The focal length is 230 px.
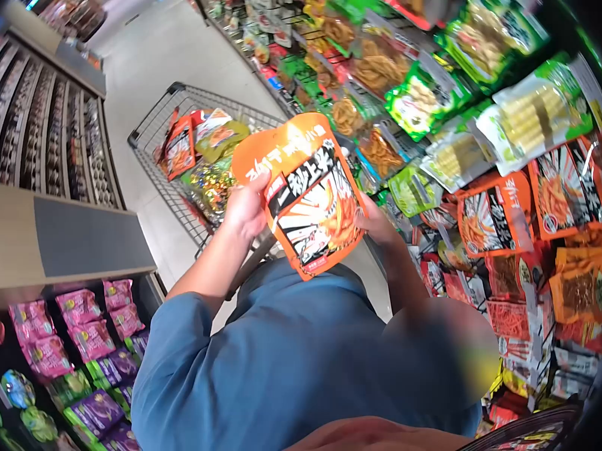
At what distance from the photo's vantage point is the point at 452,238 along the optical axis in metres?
0.884

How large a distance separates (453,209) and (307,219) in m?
0.689

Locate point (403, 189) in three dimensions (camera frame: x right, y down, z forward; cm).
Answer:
(42.0, -14.6, 87.0)

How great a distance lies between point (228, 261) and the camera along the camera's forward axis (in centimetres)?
34.5

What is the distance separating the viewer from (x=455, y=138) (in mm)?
480

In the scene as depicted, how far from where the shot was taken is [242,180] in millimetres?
367

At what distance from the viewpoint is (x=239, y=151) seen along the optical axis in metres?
0.349

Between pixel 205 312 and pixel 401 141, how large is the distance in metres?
0.770

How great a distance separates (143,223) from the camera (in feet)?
5.633

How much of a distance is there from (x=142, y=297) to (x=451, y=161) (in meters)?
2.074

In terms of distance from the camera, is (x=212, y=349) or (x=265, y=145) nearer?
(x=212, y=349)

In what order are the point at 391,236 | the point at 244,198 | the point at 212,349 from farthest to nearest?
the point at 391,236 → the point at 244,198 → the point at 212,349

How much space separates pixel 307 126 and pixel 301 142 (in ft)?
0.107

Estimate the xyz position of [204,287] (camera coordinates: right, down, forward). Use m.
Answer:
(-0.151, 0.099, 0.337)

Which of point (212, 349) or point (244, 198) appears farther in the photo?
point (244, 198)

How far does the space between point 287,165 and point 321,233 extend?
5.02 inches

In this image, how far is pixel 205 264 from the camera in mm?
343

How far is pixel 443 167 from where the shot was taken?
1.959 ft

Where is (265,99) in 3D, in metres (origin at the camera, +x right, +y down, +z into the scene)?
(-0.270, -1.016, 1.664)

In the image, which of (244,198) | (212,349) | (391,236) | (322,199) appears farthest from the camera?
(391,236)

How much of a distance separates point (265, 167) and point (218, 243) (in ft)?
0.486

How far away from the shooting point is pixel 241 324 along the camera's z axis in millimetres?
290

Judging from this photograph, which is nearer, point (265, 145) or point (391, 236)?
point (265, 145)
